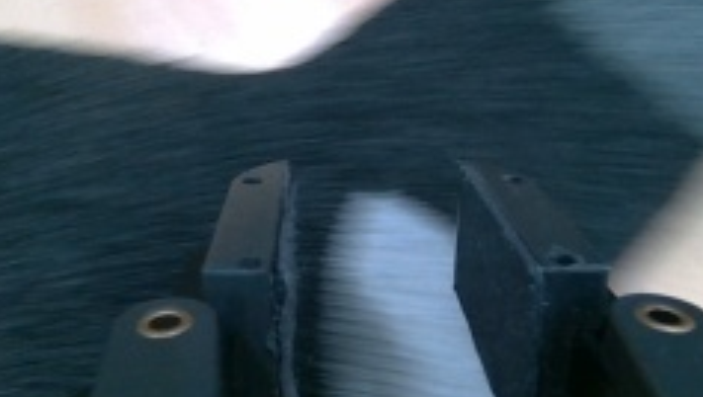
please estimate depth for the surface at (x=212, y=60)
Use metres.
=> about 0.184m
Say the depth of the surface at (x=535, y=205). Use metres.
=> about 0.090m
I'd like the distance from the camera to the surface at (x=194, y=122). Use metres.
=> about 0.159m
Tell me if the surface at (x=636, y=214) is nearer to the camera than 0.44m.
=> yes
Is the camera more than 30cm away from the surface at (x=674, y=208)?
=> no
